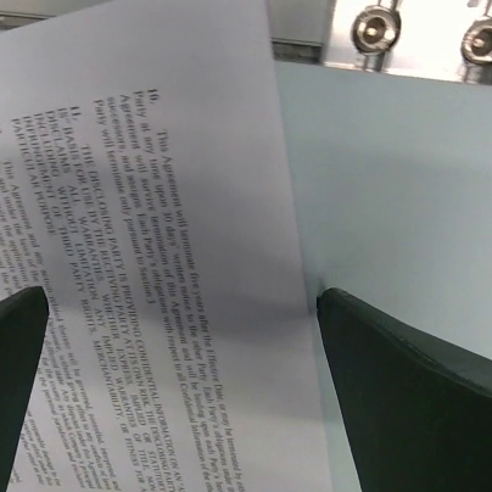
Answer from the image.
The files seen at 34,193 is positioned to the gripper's left.
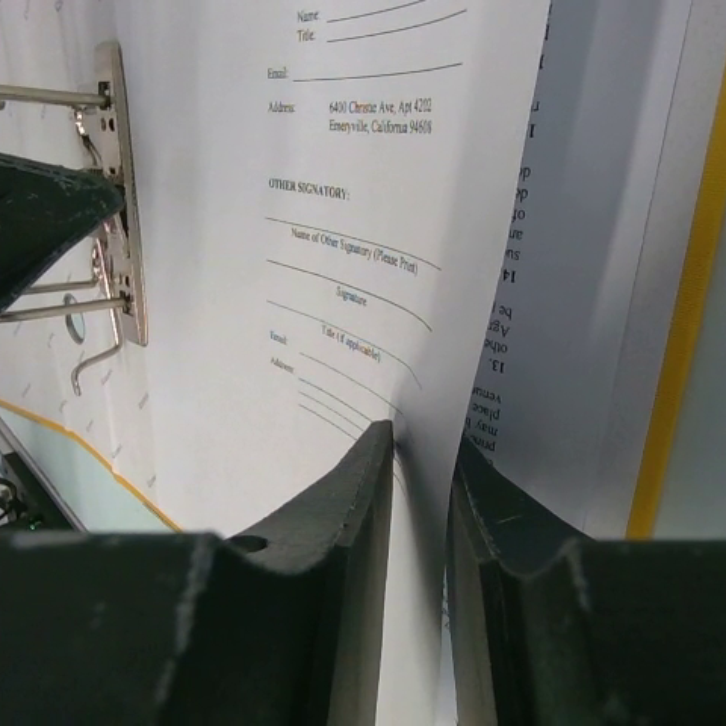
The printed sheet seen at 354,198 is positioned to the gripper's left.
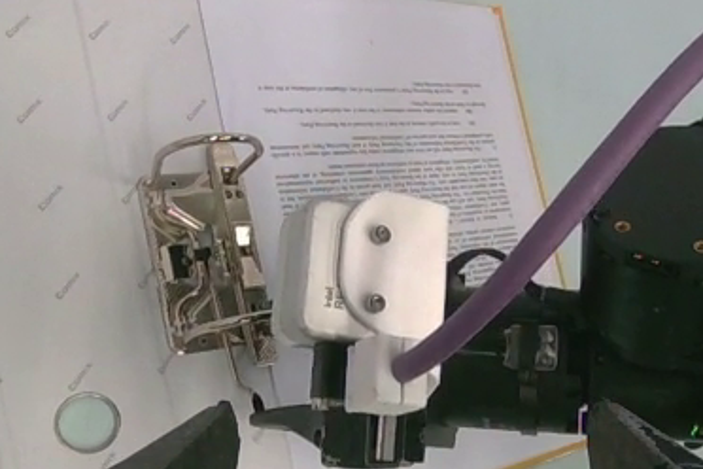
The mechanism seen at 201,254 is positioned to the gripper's left.
